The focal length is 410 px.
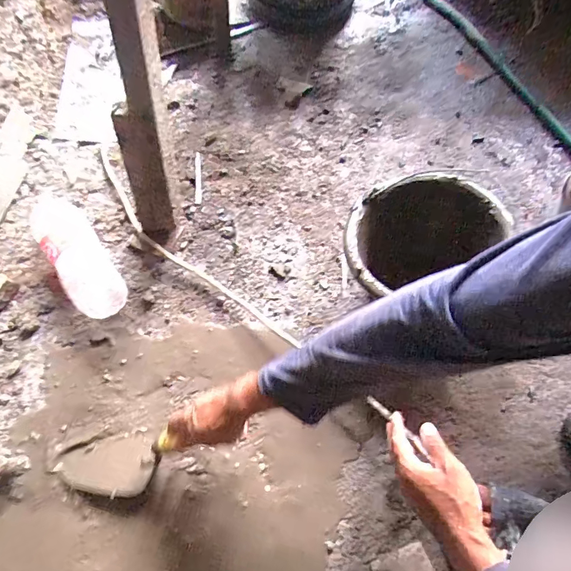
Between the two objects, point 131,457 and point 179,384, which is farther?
point 179,384

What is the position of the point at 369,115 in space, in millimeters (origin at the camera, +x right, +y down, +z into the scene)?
(196, -399, 957)

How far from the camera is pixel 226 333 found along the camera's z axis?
0.736 meters

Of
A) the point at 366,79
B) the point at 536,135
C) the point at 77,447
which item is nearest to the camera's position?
the point at 77,447

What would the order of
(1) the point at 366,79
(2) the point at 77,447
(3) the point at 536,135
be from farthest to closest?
(1) the point at 366,79 → (3) the point at 536,135 → (2) the point at 77,447

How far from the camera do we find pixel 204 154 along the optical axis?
0.940 meters

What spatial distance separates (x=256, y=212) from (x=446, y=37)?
68.8 centimetres

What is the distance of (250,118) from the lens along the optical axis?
991mm

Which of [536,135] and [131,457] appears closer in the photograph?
[131,457]

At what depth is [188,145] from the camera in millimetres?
964

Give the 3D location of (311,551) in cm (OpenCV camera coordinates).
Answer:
(3.7, 38.1, 58.3)

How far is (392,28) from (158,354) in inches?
39.99

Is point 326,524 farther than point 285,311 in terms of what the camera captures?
No

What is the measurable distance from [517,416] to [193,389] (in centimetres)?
53.0

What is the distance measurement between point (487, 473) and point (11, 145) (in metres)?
1.137

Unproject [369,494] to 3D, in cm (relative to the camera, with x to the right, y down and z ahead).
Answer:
(12.5, 31.3, 61.0)

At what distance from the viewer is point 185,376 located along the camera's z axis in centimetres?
71.2

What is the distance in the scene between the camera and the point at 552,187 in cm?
82.2

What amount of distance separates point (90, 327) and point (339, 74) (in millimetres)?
846

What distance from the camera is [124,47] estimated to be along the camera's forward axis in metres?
0.524

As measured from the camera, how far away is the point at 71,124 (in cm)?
99.4

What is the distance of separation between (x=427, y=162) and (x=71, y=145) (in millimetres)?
827

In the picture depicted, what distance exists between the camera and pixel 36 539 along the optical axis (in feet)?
1.996
